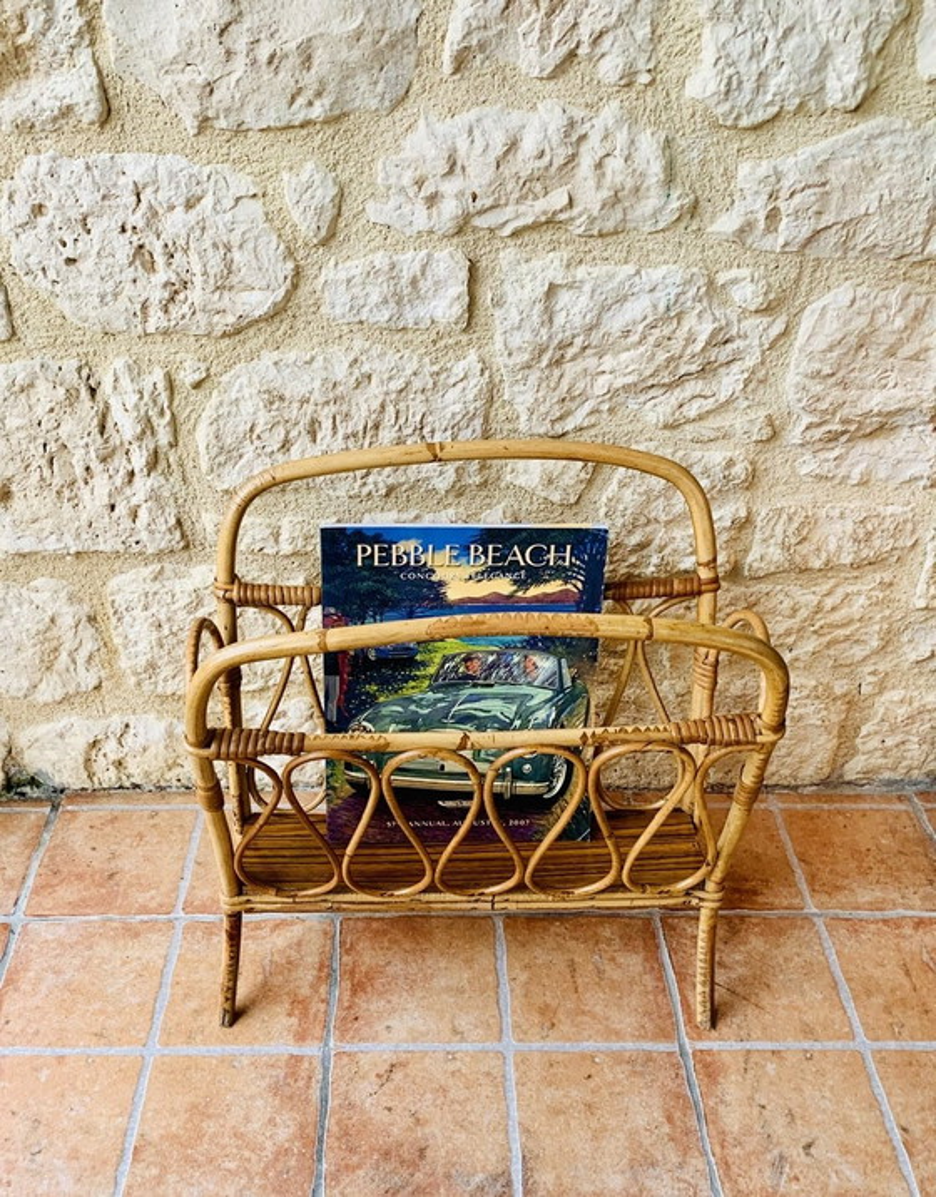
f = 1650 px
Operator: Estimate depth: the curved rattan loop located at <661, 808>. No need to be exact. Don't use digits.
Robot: one hundred twenty-seven centimetres
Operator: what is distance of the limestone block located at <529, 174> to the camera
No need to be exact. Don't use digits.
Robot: one hundred twenty-nine centimetres
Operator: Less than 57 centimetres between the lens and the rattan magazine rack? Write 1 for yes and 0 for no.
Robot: 0
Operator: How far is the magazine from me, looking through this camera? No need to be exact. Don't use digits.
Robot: one hundred thirty-four centimetres
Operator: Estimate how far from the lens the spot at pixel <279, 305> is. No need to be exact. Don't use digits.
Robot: one hundred thirty-four centimetres
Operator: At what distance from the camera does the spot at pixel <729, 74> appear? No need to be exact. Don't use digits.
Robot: one hundred twenty-six centimetres
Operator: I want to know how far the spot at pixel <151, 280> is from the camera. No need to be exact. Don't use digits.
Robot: one hundred thirty-three centimetres
